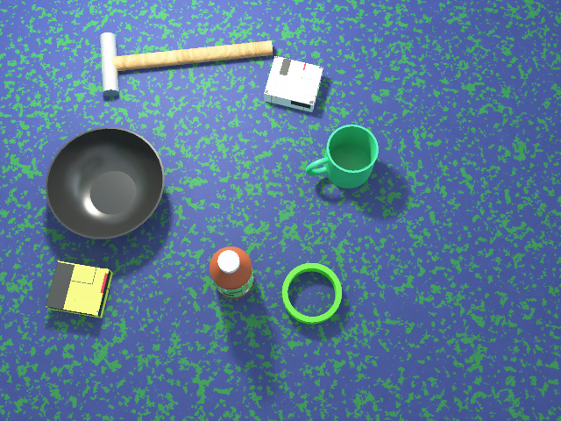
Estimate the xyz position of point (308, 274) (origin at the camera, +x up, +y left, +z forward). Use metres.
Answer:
(-0.103, -0.044, 1.077)

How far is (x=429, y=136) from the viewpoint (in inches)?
45.16

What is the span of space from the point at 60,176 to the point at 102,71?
203mm

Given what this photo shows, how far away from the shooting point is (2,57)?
1184 mm

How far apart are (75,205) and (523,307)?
0.74 m

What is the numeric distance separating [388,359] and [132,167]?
517 millimetres

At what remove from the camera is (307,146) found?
114.0cm

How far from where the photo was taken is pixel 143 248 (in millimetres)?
1087

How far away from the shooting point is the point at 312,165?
1.06 metres

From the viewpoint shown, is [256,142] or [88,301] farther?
[256,142]

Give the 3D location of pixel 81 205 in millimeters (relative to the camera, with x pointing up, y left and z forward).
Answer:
(8, 325, 1098)

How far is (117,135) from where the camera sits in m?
1.10

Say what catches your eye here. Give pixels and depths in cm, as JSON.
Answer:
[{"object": "hammer", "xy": [168, 58], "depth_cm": 115.9}]

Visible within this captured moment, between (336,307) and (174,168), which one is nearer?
(336,307)

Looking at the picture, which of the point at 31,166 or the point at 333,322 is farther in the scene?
the point at 31,166

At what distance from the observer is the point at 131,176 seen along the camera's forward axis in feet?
3.67

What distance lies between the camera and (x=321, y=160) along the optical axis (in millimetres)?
1059

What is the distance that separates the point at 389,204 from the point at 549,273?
0.905ft
